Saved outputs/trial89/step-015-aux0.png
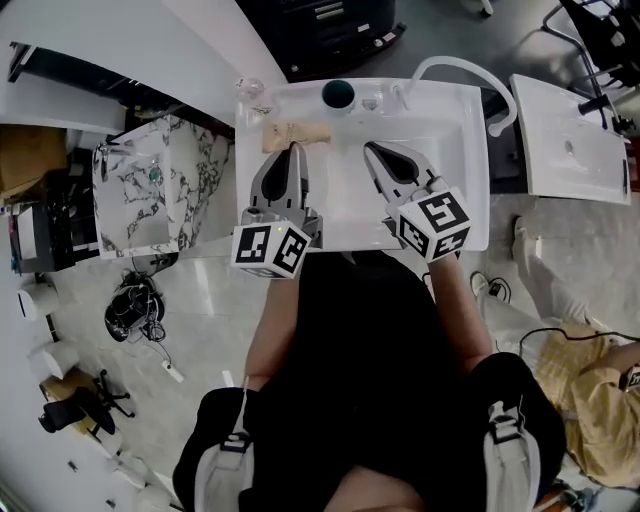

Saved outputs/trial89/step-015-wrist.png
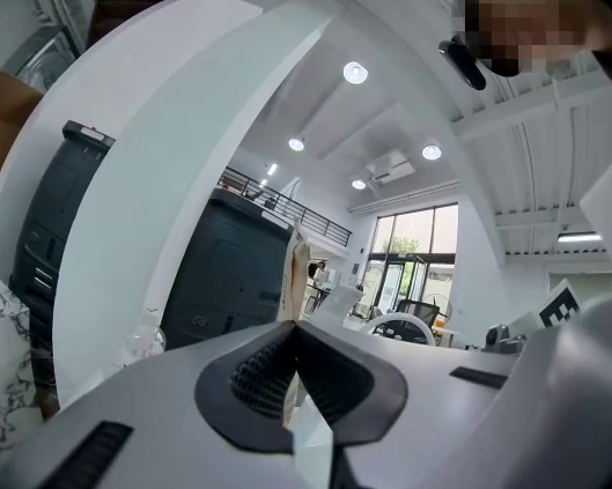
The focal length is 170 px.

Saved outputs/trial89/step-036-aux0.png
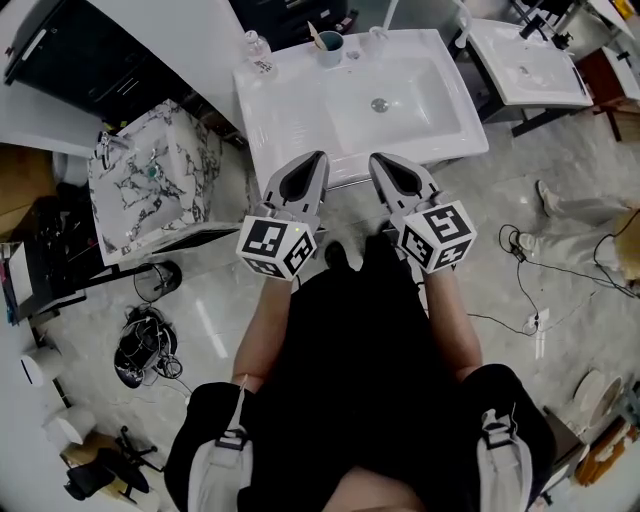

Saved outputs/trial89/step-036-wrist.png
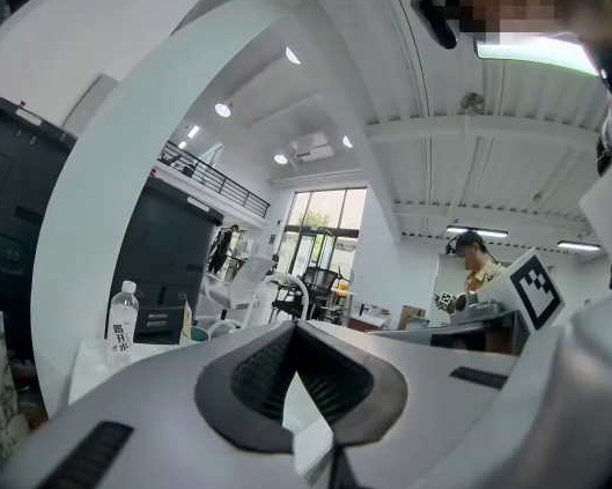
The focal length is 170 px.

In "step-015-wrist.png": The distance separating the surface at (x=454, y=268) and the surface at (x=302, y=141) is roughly twenty feet.
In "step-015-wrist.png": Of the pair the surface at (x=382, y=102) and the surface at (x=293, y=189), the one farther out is the surface at (x=293, y=189).
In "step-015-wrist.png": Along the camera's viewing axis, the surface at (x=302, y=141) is eighteen feet out.
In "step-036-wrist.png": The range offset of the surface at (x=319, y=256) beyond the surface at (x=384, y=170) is thirteen feet.
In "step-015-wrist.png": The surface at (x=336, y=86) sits eleven feet from the camera.
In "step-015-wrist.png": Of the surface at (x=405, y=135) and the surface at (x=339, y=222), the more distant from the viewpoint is the surface at (x=339, y=222).
